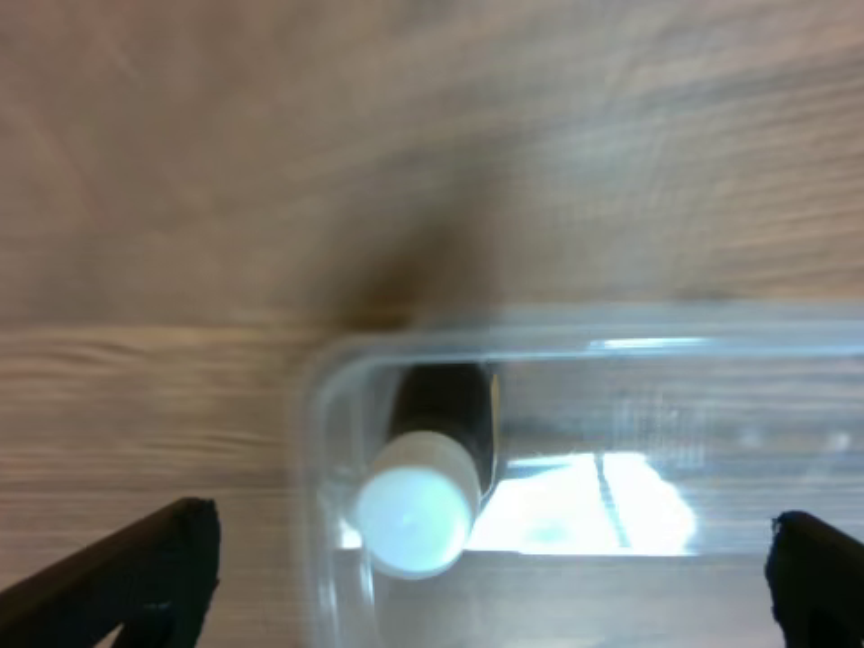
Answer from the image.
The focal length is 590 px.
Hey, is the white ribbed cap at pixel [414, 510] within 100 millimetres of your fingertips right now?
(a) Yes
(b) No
(a)
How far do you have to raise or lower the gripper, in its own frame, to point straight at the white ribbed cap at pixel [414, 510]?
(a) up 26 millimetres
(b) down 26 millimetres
(b)
